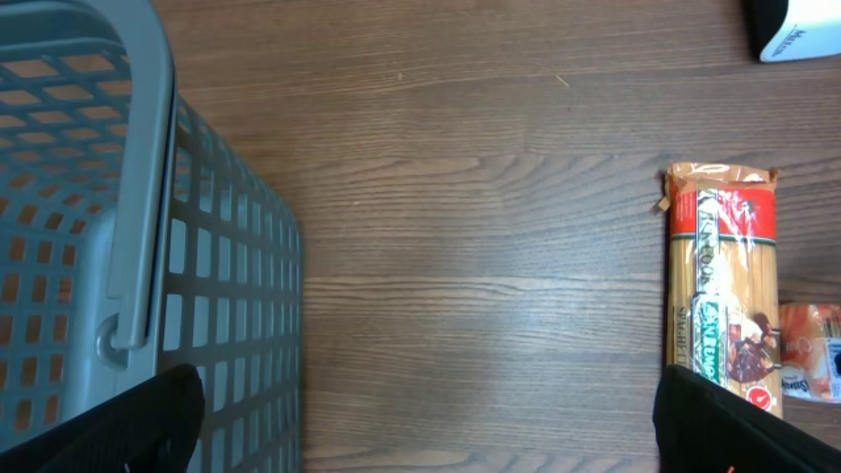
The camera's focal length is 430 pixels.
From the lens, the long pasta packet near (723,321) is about 0.357 m away.
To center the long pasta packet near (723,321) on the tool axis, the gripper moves 0.254 m to the right and 0.148 m down.
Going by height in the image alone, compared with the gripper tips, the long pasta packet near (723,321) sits higher.
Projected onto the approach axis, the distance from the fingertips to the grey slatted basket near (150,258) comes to 0.067 m.
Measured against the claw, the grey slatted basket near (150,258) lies left.
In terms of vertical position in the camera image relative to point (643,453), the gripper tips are further up.
